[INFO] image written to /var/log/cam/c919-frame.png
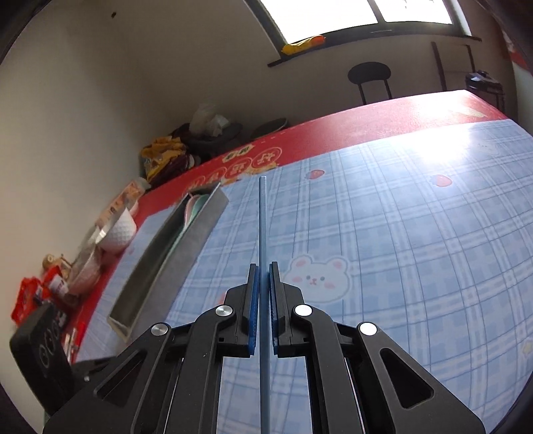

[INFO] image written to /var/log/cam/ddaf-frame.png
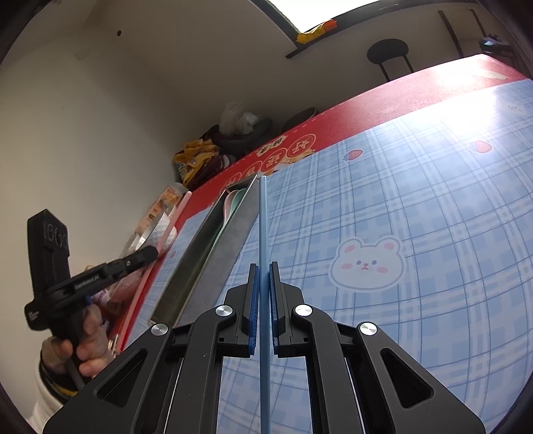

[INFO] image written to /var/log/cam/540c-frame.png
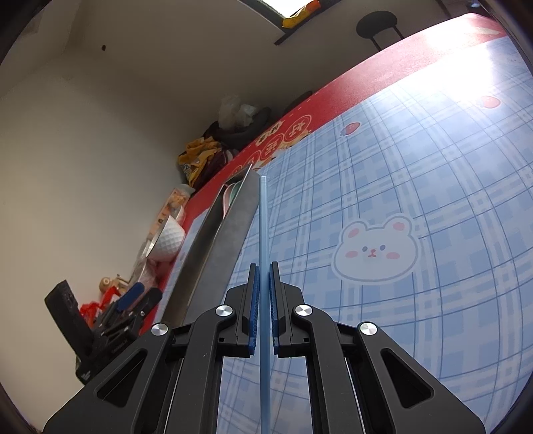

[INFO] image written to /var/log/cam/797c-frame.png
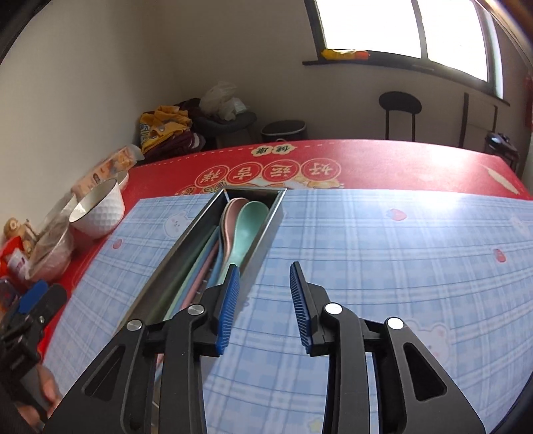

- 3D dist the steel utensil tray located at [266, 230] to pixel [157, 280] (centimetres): 12.7
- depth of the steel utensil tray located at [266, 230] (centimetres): 21.7
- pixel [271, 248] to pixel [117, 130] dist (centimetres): 89.9
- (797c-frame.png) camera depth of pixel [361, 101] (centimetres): 87.8
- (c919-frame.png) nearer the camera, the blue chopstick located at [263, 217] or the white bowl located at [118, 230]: blue chopstick
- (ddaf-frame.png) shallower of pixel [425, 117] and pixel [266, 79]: pixel [425, 117]
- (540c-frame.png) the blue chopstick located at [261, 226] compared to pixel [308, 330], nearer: pixel [308, 330]
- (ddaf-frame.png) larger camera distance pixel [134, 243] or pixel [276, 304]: pixel [134, 243]
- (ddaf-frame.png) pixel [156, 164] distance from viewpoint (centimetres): 98.7
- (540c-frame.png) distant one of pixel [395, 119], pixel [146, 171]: pixel [146, 171]
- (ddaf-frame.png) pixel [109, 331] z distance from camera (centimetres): 47.6
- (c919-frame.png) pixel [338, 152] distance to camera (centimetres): 30.6
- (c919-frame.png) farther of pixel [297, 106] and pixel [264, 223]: pixel [297, 106]
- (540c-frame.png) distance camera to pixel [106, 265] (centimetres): 67.4
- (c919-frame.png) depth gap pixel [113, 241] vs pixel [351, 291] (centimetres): 28.9
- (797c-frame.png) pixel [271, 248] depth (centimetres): 23.6
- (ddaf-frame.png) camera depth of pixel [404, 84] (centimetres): 27.9
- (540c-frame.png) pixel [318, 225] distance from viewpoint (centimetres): 18.2
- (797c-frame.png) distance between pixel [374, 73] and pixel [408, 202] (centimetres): 97.6
